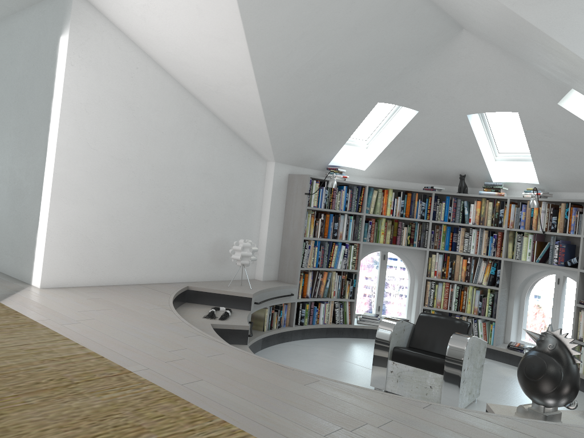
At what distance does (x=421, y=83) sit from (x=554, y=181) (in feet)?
6.94

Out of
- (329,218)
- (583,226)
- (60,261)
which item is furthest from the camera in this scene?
(329,218)

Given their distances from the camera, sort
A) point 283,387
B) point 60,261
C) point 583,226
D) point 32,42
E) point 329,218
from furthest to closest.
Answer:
1. point 329,218
2. point 583,226
3. point 32,42
4. point 60,261
5. point 283,387

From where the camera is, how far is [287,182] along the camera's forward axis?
254 inches

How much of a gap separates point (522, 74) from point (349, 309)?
11.5 feet

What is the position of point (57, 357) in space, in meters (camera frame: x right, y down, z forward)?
(-0.11, 0.07, 0.23)

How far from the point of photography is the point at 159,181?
5.17 meters

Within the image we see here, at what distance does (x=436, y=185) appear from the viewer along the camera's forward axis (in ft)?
23.3

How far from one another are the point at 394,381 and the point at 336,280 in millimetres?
2175

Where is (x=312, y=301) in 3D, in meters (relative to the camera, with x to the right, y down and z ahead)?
(0.27, 1.26, 6.47)

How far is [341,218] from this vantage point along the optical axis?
21.8 ft

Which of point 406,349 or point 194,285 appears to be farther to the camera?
point 194,285

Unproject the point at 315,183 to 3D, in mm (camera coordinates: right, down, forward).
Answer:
(297, -250, 6340)

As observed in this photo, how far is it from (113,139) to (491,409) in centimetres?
382

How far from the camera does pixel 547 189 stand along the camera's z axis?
632 cm

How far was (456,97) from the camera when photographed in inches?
226

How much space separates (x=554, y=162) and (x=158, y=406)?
6.47 metres

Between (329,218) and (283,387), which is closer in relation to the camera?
(283,387)

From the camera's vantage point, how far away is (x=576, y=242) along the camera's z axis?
5.97m

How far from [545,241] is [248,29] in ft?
14.9

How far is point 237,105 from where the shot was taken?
17.2 ft

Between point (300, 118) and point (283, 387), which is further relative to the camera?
point (300, 118)

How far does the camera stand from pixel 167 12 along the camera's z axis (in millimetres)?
4209
